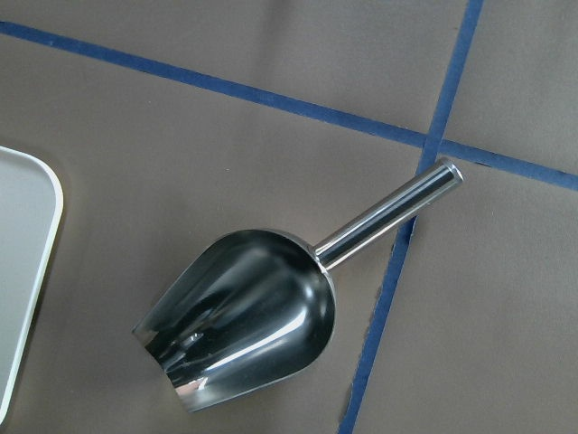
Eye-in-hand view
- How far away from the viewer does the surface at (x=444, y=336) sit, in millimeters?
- 290 millimeters
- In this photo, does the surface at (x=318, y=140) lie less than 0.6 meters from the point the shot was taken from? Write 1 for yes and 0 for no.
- 1
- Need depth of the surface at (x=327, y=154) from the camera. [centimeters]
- 29.5 centimeters
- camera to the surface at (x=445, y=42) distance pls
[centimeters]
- 28.8 centimeters
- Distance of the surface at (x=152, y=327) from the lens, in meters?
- 0.290 meters
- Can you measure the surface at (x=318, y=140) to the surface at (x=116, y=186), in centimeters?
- 15.2 centimeters
